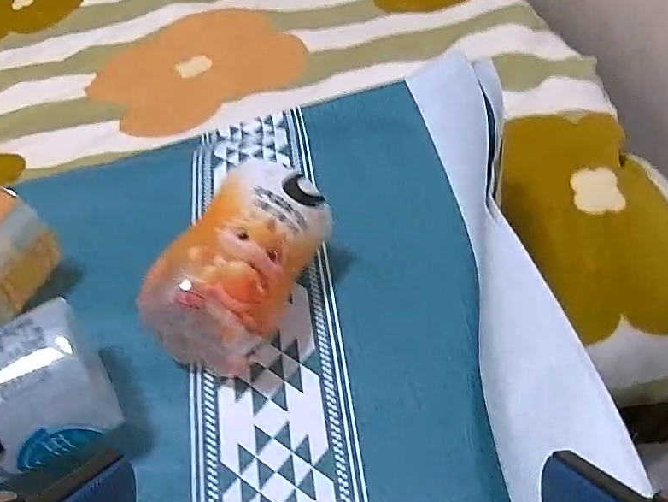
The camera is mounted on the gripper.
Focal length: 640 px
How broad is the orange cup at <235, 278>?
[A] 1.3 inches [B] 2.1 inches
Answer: [B] 2.1 inches
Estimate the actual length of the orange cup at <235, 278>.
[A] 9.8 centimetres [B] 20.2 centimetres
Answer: [A] 9.8 centimetres
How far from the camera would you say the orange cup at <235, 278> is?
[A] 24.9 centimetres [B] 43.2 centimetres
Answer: [A] 24.9 centimetres
